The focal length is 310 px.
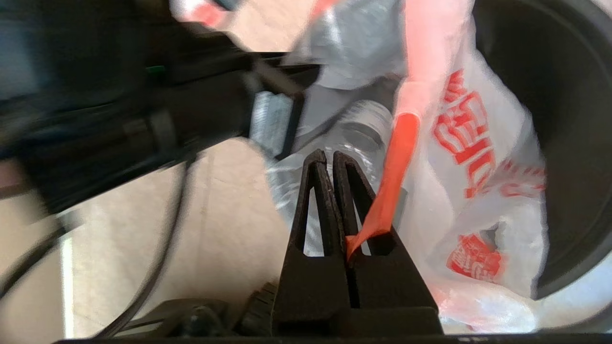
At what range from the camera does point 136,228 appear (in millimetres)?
666

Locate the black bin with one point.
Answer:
[563, 119]

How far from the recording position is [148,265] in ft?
2.298

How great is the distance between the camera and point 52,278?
2.628 feet

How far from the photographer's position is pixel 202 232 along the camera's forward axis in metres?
0.618

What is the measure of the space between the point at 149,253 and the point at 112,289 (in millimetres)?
197

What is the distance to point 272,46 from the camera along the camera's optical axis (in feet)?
1.642

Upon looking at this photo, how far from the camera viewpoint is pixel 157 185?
2.039ft

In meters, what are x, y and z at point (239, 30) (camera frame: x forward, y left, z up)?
(0.509, 0.113, 0.236)

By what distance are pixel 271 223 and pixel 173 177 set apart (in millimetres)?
225

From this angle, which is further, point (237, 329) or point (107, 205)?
point (107, 205)

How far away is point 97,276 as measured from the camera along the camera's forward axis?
0.765 meters

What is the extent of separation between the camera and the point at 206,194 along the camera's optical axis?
59.6 cm

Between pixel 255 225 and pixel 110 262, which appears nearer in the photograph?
pixel 255 225

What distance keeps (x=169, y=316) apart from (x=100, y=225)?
0.372m

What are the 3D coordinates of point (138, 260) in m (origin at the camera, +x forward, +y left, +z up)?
(0.700, 0.389, -0.204)

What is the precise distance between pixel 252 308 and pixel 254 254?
0.348 feet
